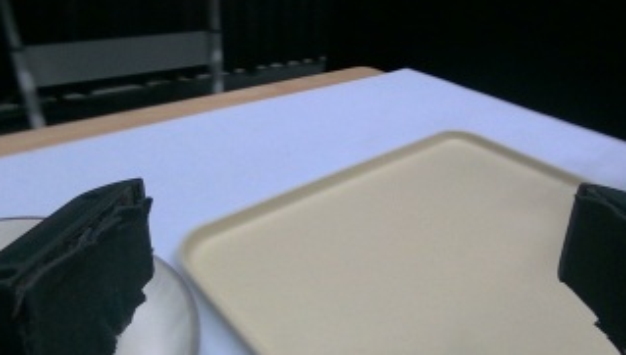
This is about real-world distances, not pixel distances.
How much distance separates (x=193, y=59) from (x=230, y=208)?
1610mm

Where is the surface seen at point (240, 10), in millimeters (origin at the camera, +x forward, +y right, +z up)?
(2175, -371, 852)

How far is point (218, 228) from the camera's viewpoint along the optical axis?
324mm

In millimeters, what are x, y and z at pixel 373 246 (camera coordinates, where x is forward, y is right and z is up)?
(330, 47, -53)

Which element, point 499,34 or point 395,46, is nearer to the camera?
point 499,34

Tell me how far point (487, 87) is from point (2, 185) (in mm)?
1015

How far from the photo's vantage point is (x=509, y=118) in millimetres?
602

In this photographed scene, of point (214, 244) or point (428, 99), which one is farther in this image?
point (428, 99)

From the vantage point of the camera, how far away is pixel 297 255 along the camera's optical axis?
31.1 centimetres

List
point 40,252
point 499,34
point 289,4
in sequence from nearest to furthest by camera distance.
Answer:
1. point 40,252
2. point 499,34
3. point 289,4

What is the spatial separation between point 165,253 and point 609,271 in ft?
0.914

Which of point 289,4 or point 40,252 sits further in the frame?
point 289,4

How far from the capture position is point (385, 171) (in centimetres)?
43.4

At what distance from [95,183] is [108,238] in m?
0.339

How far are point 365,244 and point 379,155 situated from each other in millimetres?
136

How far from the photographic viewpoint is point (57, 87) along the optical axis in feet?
6.423

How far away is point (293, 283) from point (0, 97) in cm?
175.7

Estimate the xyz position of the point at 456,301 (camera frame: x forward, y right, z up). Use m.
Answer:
(0.286, 0.097, -0.084)

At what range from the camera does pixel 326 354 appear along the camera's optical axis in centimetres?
24.0

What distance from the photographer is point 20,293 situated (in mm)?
54

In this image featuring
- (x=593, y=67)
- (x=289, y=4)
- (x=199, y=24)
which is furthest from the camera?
(x=289, y=4)

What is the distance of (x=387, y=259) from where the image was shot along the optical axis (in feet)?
1.036

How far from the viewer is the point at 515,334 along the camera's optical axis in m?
0.265
